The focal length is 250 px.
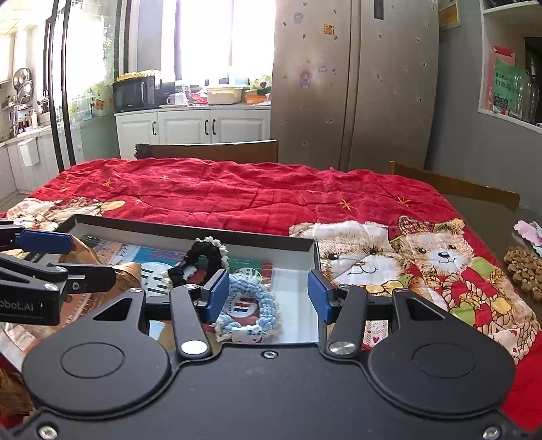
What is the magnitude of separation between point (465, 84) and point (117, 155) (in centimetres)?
263.0

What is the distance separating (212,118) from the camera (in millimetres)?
1664

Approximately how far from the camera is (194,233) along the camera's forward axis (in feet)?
0.859

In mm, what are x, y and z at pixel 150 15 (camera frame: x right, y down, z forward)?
(-1095, -1833, 1596)

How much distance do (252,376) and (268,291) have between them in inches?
6.69

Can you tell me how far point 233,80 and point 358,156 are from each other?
3.938ft

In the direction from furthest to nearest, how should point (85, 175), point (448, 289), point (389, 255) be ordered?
point (85, 175)
point (389, 255)
point (448, 289)

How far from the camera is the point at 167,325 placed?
0.615ft

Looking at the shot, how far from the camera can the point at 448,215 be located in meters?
0.360

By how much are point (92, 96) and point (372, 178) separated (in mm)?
2183

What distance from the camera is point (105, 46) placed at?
1.480 meters

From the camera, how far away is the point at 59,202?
0.372m

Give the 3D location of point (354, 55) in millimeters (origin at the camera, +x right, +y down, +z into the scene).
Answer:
(431, -800, 1051)

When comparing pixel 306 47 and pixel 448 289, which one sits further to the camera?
pixel 306 47

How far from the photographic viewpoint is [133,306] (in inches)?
2.75

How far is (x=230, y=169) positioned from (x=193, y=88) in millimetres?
1729

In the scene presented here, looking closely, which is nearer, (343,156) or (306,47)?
(306,47)

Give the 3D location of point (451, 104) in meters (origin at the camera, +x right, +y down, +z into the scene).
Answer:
(0.969, -0.582, 0.994)

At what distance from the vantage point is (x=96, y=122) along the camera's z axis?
1677 millimetres

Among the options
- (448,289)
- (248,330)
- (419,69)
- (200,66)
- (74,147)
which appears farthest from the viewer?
(200,66)

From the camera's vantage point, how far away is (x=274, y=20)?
3.329ft

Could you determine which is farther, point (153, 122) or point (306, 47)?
point (153, 122)

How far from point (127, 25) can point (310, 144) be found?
82.09 inches
